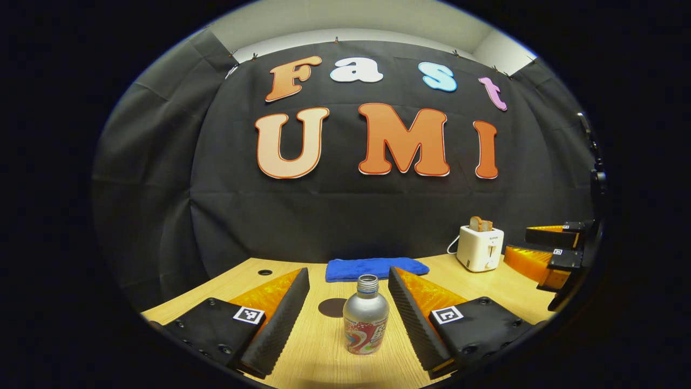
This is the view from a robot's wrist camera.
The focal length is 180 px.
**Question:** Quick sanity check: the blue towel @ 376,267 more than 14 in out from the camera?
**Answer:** Yes

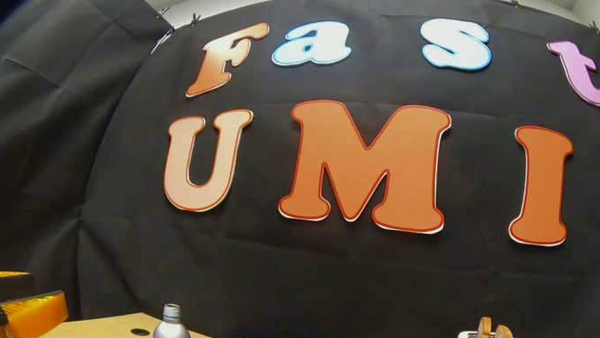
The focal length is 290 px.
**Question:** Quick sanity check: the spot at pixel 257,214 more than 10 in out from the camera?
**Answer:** Yes

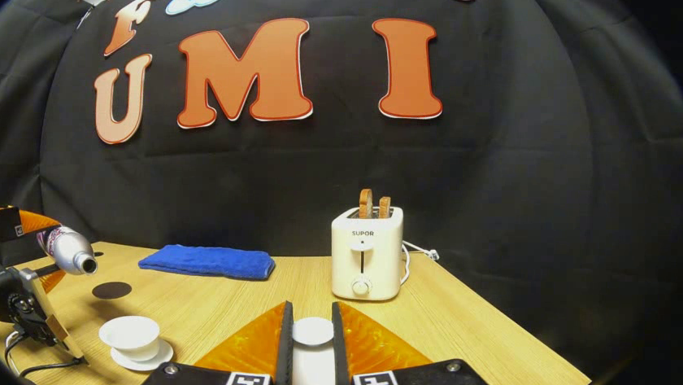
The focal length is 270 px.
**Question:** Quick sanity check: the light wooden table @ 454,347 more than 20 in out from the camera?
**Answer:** No

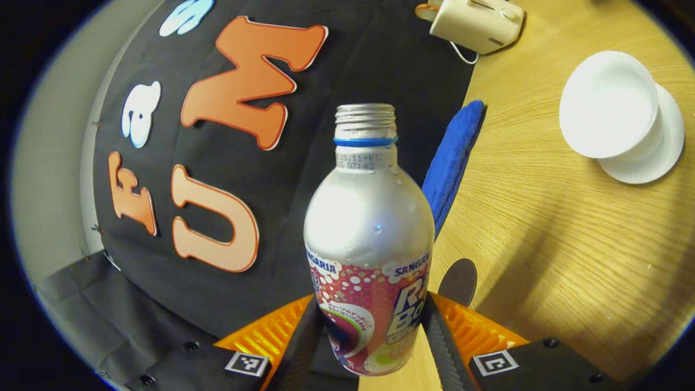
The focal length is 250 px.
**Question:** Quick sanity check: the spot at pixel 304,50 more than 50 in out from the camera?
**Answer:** No

